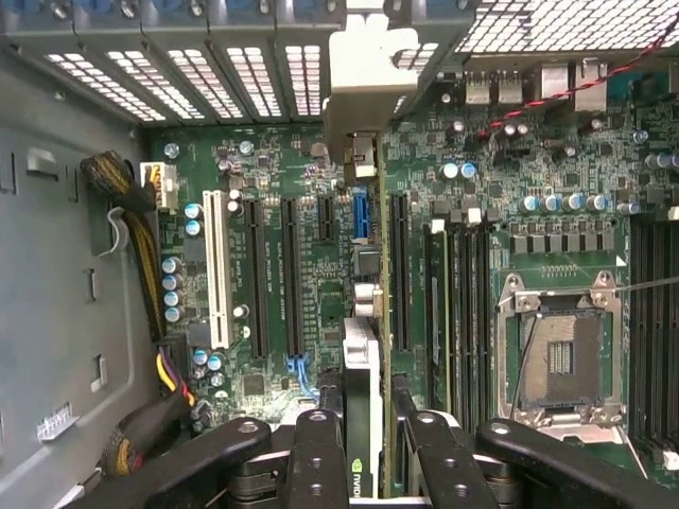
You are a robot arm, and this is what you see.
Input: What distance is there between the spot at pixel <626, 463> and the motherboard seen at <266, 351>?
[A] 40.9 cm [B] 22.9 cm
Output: B
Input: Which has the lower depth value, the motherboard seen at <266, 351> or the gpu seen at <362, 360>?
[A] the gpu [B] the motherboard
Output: A
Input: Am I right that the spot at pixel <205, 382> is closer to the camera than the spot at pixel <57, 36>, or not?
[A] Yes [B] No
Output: B
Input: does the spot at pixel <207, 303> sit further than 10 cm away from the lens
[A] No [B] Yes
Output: B
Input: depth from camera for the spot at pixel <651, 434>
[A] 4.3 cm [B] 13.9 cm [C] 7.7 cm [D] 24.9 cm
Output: D
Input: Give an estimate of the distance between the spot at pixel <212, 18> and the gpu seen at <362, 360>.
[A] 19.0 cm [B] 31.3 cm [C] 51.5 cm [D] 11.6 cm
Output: D
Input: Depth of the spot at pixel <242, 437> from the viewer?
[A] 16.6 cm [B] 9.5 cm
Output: B
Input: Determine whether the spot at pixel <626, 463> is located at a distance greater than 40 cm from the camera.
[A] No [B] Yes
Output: A
